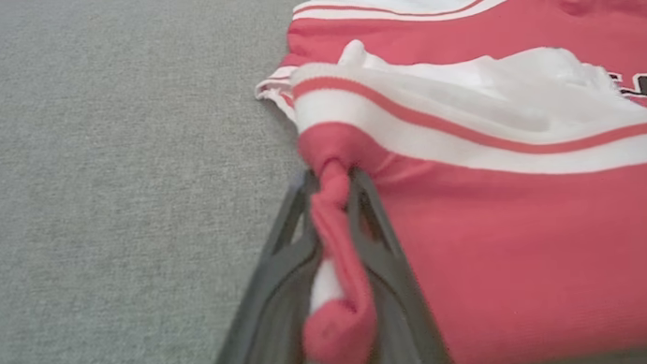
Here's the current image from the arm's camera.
Which is nearer to the camera, would you say: the surface at (330, 94) or the surface at (211, 329)?
=> It's the surface at (330, 94).
What distance separates the surface at (213, 257) from the camera? Round it.
=> It's 15 cm away.
Is the surface at (419, 51) more in the foreground than the surface at (176, 192)? Return a boolean.
=> False
